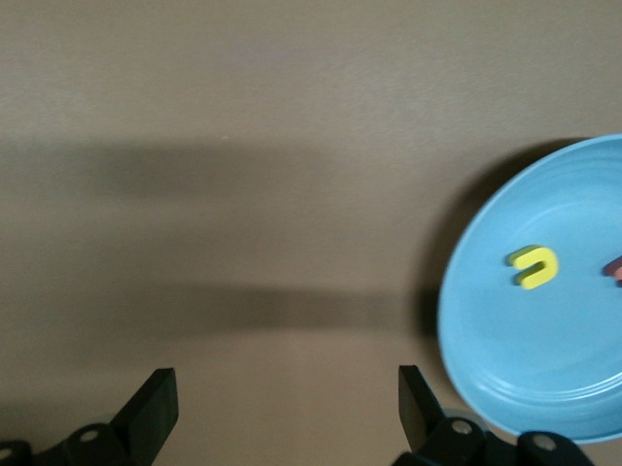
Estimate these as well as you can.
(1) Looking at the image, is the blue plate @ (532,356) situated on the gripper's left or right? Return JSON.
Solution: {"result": "right"}
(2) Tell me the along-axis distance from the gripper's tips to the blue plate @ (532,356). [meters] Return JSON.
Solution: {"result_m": 0.081}
